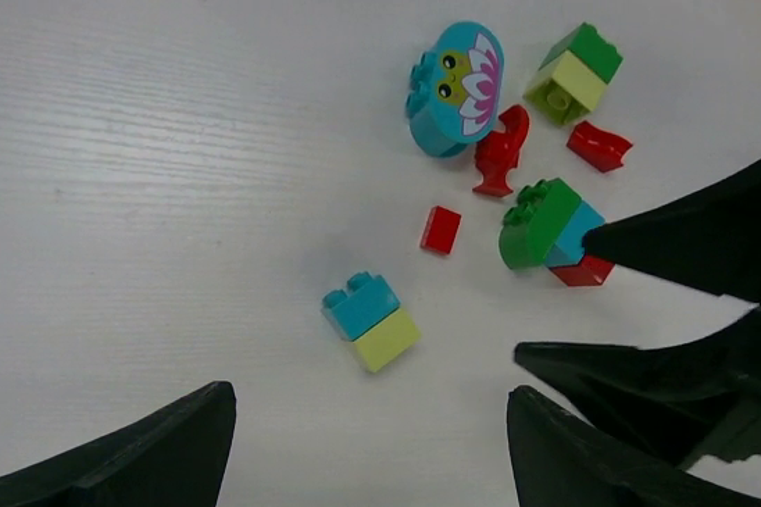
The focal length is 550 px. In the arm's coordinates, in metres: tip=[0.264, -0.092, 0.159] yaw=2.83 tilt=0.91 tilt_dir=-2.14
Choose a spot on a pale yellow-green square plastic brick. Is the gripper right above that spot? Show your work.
Pale yellow-green square plastic brick: pixel (395, 335)
Going straight down, the gripper lands at: (293, 362)
Offset right in the image: about 0.047 m
Offset up in the image: about 0.014 m
Image right, in the arm's axes = (cos(yaw), sin(yaw)) = (cos(2.83), sin(2.83)) = (-0.952, 0.307)
Image up, in the arm's axes = (-sin(yaw), cos(yaw)) = (-0.307, -0.952)
Move = offset right * image right + offset up * image up = 0.047 * (-0.952, 0.307) + 0.014 * (-0.307, -0.952) = (-0.049, 0.001) m
Goal = tip + move = (0.264, -0.092) + (-0.049, 0.001) = (0.215, -0.091) m
Distance to move = sqrt((-0.049)^2 + 0.001^2) = 0.049 m
Lined up (within 0.02 m)? 0.049 >= 0.02, so no
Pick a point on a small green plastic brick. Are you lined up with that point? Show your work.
Small green plastic brick: pixel (546, 207)
Going straight down, the gripper lands at: (293, 362)
Offset right in the image: about 0.132 m
Offset up in the image: about 0.083 m
Image right, in the arm's axes = (cos(yaw), sin(yaw)) = (cos(2.83), sin(2.83)) = (-0.952, 0.307)
Image up, in the arm's axes = (-sin(yaw), cos(yaw)) = (-0.307, -0.952)
Move = offset right * image right + offset up * image up = 0.132 * (-0.952, 0.307) + 0.083 * (-0.307, -0.952) = (-0.151, -0.038) m
Goal = tip + move = (0.264, -0.092) + (-0.151, -0.038) = (0.113, -0.130) m
Distance to move = sqrt((-0.151)^2 + (-0.038)^2) = 0.156 m
Lined up (within 0.02 m)? 0.156 >= 0.02, so no
